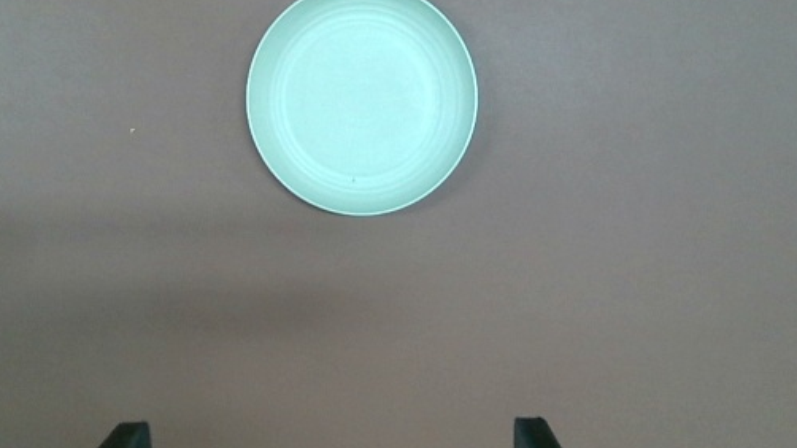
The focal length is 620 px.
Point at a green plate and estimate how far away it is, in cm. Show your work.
Position in the image: (361, 86)
Edges: (280, 16), (444, 180)
Span in pixels = sqrt((444 - 280)**2 + (180 - 16)**2) = 232 px
Physical span ~ 22.6 cm
Distance from the camera = focal length * physical span / span in pixels = 620 * 22.6 / 232 = 60.4 cm
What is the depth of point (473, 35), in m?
0.61
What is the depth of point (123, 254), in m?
0.65
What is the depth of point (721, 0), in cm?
59.7
